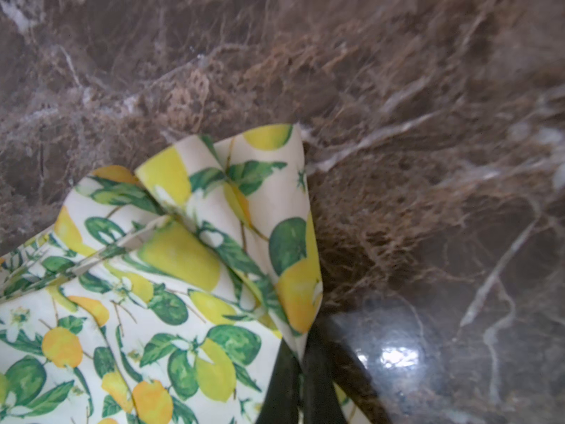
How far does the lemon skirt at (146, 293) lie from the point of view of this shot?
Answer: 118 millimetres
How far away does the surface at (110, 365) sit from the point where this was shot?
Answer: 138 millimetres
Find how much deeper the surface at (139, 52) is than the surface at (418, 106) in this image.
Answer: 30 millimetres
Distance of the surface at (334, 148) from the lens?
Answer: 89 millimetres
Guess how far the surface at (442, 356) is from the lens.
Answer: 91 millimetres
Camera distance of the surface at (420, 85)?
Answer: 77 millimetres
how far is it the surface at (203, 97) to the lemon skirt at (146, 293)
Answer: 88 millimetres
